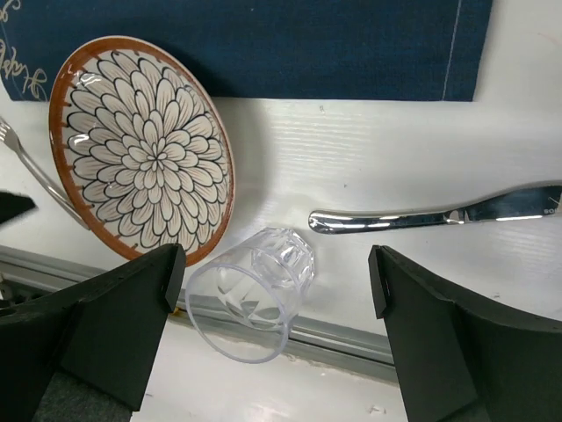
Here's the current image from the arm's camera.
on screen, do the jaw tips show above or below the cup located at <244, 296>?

above

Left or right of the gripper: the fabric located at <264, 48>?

left

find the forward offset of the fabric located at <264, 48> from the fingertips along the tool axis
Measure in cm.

approximately 17.4cm

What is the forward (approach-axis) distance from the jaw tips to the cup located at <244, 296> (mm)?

approximately 77mm

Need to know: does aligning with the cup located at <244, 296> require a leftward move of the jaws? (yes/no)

yes

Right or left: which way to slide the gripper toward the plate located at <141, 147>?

left

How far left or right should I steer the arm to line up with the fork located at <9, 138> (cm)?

left 32.9cm

